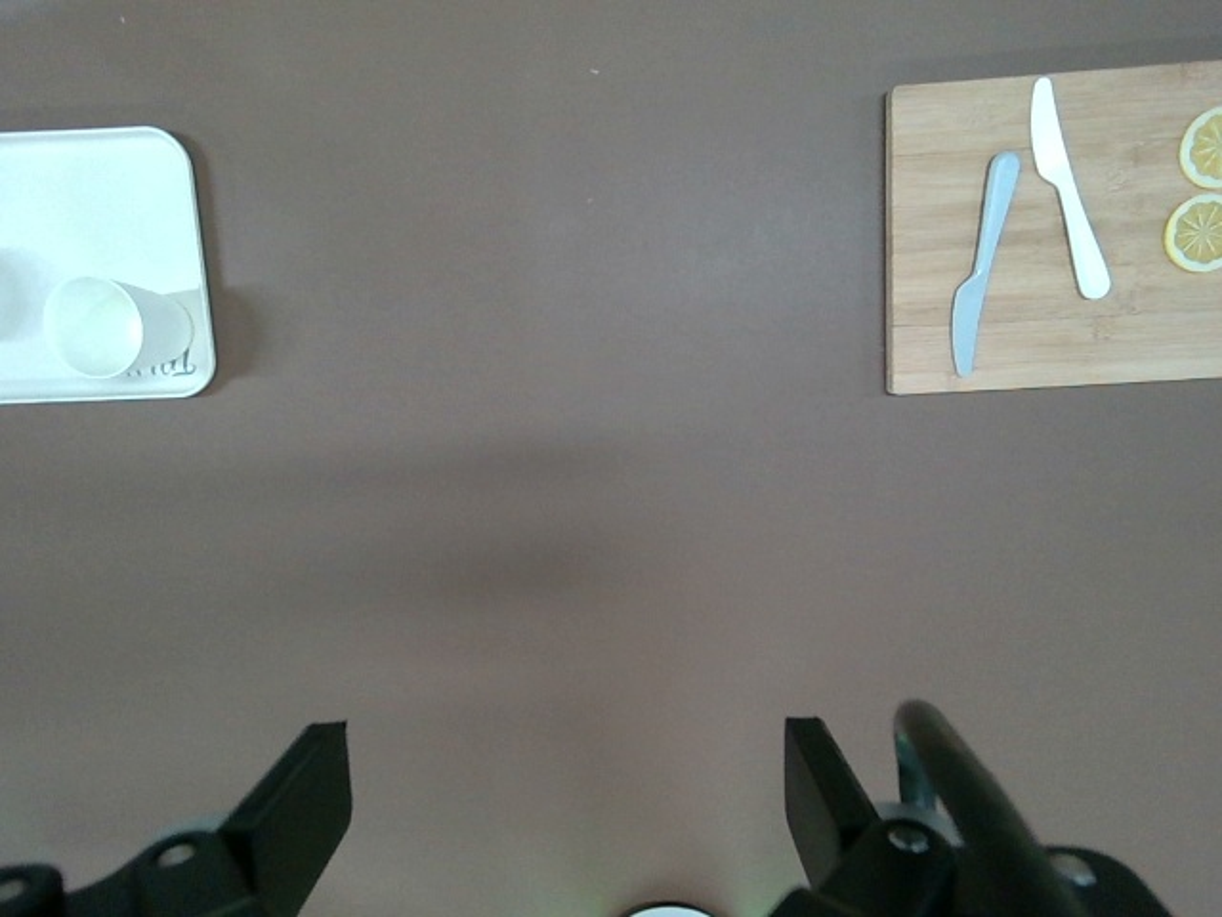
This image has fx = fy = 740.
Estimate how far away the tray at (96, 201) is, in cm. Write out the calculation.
Real size: about 22.1 cm
Edge pixels: (100, 129), (108, 399)
Apparent size = sqrt((108 - 100)^2 + (399 - 129)^2) = 270 px
Distance = focal length * real size / apparent size = 740 * 22.1 / 270 = 60.6 cm
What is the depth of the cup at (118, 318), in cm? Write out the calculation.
Real size: about 7.2 cm
Edge pixels: (118, 283), (118, 373)
Apparent size = 373 - 283 = 90 px
Distance = focal length * real size / apparent size = 740 * 7.2 / 90 = 59.2 cm
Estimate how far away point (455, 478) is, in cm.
63.7
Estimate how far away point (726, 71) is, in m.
0.573
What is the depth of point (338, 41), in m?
0.581
